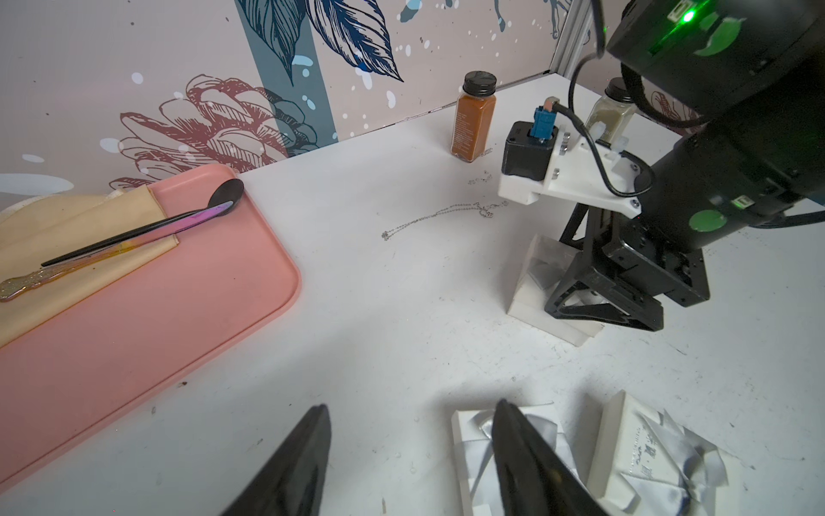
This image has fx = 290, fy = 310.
Could you work out the 3D offset from the gripper's fingertips to the amber jar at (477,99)? Three numbers please, in mm, along the camera axes: x right, y down, z forward.
=> (88, -239, 287)
